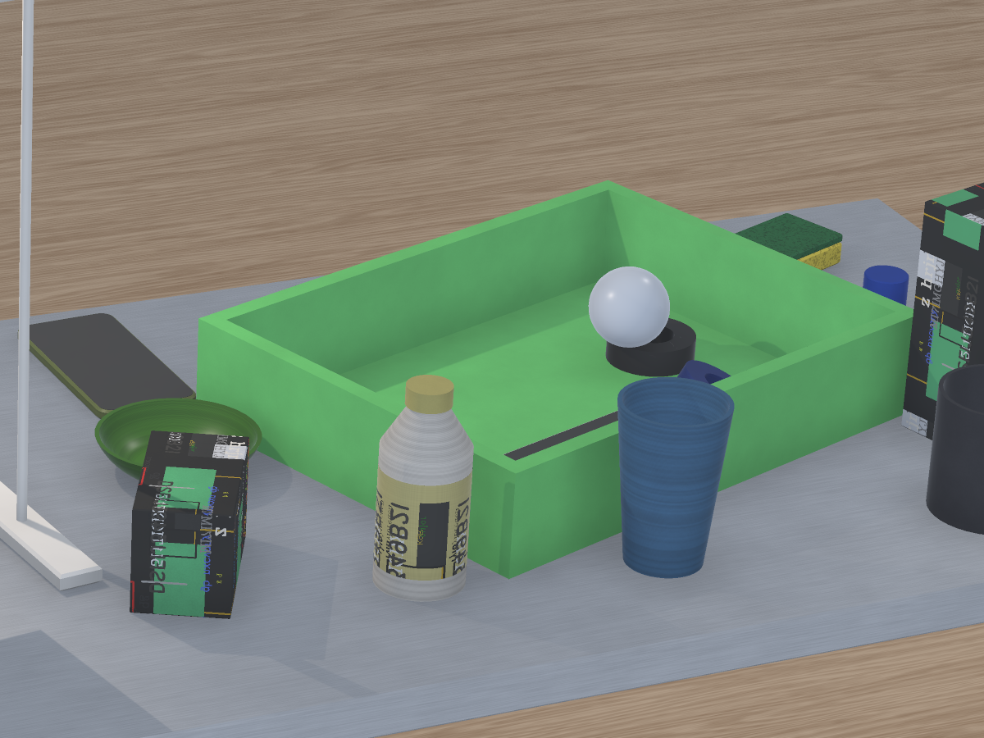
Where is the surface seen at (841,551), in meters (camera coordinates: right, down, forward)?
(0.227, 0.119, 2.837)

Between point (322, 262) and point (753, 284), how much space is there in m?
1.873

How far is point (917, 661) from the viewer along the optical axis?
4.150 meters

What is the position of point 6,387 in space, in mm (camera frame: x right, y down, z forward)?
(-333, 13, 2991)

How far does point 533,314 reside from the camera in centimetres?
314.5

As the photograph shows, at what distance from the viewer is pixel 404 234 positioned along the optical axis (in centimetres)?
501.7

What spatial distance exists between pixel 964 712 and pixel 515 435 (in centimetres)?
121.3

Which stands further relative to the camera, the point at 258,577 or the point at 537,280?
the point at 537,280

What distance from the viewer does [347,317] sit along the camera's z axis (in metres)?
3.019

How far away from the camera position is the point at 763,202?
516.8 centimetres

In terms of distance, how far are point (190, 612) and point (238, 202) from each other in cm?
239.9

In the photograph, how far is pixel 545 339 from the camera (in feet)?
10.188

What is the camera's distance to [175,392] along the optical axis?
9.775ft

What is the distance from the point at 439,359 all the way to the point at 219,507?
1.359ft

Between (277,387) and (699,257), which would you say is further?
(699,257)

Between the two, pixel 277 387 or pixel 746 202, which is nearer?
pixel 277 387

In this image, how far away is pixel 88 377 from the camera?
9.819ft
